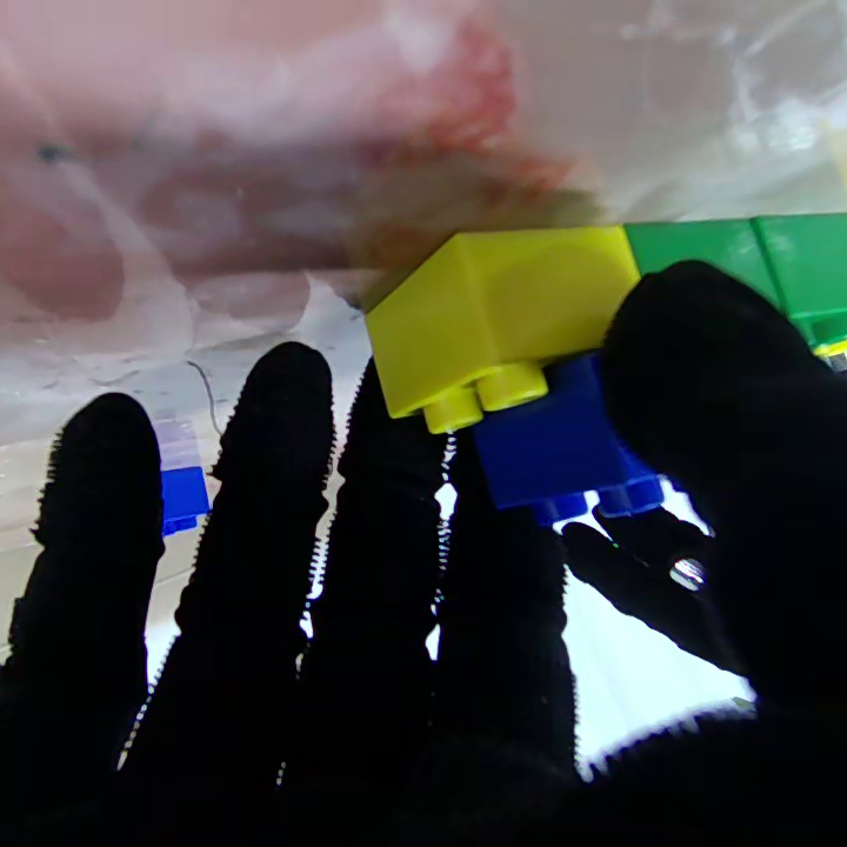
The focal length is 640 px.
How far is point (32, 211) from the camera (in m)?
0.061
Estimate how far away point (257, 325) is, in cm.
10.6
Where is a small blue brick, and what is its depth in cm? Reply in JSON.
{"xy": [554, 454], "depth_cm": 9.0}
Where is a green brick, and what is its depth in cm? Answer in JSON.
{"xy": [717, 242], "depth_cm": 10.2}
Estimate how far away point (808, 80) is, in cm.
7.2
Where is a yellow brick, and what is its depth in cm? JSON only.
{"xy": [507, 304], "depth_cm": 8.5}
